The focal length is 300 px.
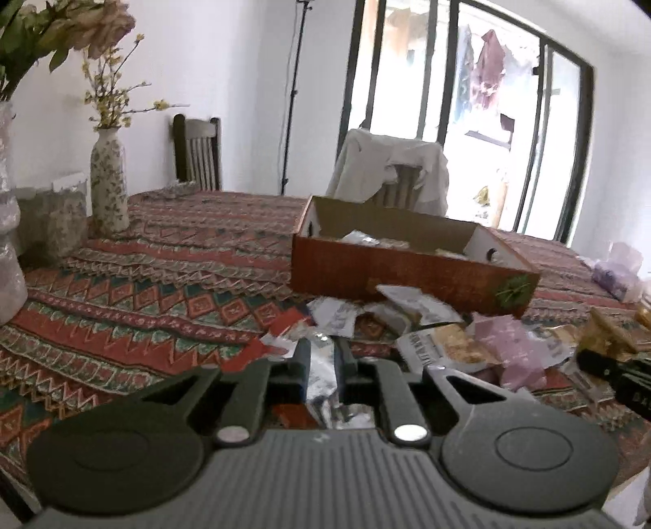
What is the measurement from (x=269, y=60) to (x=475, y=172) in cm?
303.6

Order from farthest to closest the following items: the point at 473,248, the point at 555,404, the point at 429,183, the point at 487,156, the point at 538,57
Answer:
the point at 487,156
the point at 538,57
the point at 429,183
the point at 473,248
the point at 555,404

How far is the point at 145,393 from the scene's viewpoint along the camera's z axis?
71 mm

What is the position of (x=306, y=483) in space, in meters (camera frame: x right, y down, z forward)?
(-0.003, 0.038, 0.045)

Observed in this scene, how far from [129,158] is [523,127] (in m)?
4.287

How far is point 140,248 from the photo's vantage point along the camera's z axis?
1.338ft

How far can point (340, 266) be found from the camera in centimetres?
33.9

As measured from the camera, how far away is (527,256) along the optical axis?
2.068ft

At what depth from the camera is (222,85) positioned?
1155mm

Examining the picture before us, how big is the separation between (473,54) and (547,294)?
2894 millimetres

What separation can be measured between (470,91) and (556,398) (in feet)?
9.697

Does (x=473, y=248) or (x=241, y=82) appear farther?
(x=241, y=82)

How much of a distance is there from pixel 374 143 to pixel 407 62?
1567mm

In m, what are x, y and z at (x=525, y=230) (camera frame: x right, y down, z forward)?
(1.848, -0.374, 2.327)

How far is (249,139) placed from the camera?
71.08 inches

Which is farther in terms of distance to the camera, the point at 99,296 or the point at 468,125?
the point at 468,125

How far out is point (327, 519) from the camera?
0.119 feet

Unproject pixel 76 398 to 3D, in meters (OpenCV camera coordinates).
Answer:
(-0.193, 0.099, 0.163)

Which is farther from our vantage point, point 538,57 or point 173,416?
point 538,57

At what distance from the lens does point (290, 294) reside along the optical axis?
13.94 inches

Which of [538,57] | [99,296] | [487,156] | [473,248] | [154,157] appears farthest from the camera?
[487,156]

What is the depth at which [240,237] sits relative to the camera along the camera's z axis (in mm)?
500

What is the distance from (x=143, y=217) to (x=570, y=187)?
10.501ft
